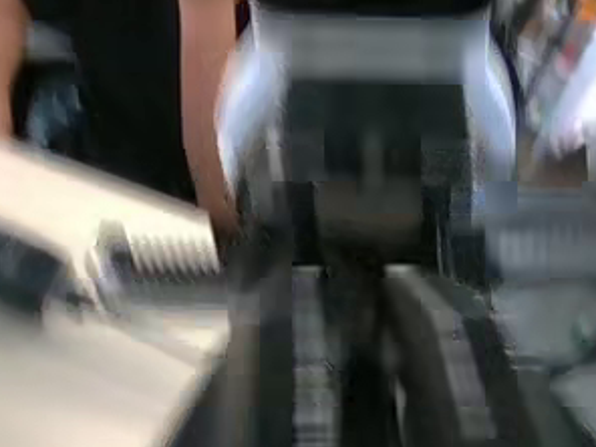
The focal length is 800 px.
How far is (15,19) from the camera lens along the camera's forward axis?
94.3cm

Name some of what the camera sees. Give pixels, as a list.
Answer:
- person [133, 5]

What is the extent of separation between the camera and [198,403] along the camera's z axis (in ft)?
0.230

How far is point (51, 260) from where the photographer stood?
0.415 metres

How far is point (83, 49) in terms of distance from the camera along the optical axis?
3.147ft

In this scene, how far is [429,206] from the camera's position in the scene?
0.439ft

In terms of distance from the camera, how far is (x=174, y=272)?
154 mm

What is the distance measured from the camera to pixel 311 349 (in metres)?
0.071

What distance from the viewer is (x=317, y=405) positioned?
2.54 inches
